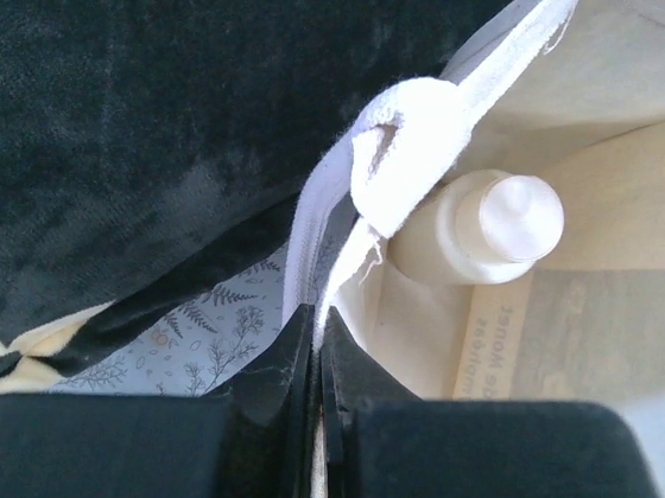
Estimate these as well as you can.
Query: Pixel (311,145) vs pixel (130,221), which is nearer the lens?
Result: pixel (130,221)
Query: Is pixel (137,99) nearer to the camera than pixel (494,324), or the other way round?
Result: pixel (137,99)
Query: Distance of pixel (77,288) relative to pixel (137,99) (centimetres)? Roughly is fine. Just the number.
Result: 11
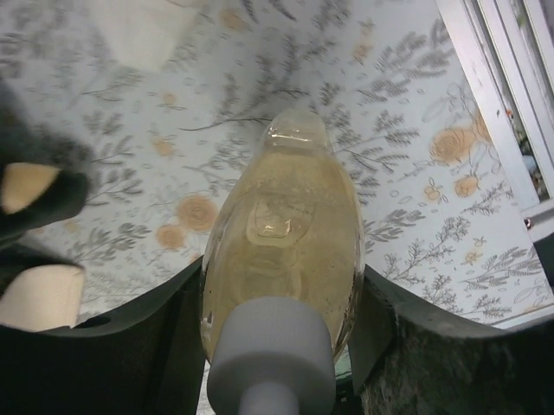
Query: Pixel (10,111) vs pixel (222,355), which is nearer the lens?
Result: pixel (222,355)
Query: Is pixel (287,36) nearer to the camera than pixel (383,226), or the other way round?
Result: pixel (287,36)
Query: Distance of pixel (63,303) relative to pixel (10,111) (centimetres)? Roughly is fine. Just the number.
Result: 21
